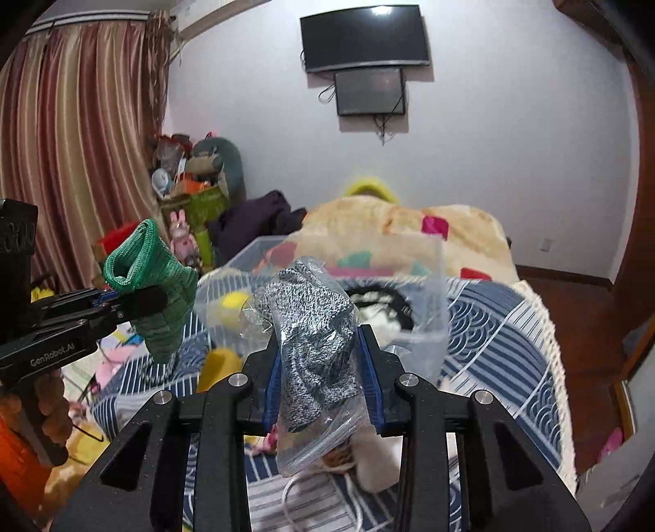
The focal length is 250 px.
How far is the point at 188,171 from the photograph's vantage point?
1565 mm

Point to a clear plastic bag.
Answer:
[313, 340]

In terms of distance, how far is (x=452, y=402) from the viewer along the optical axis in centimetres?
6.6

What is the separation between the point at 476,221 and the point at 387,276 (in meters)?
0.561

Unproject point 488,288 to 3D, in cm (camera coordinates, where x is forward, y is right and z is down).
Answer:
(26.4, 20.8, 2.1)

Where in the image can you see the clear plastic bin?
[434,311]

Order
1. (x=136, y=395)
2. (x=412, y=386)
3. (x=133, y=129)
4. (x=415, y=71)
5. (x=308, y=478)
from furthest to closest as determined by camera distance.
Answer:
1. (x=133, y=129)
2. (x=415, y=71)
3. (x=136, y=395)
4. (x=308, y=478)
5. (x=412, y=386)

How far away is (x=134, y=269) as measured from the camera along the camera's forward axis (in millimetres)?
128

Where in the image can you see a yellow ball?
[232,305]

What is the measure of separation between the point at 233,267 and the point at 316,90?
4.801 feet

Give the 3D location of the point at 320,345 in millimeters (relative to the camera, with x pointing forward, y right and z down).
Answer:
(101, 0, 30)

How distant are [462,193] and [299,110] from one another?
1.134 m

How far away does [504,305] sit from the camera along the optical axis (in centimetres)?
22.8

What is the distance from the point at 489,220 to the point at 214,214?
1.572 m

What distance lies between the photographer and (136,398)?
0.721ft

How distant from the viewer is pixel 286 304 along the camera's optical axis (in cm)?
11.8

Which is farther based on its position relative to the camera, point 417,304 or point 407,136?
point 407,136

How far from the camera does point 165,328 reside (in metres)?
0.160

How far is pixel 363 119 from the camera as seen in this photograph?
1.287 meters

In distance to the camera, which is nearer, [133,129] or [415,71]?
[415,71]

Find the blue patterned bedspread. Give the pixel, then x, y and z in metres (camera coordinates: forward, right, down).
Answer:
(504, 340), at (0.197, 0.183, 0.068)
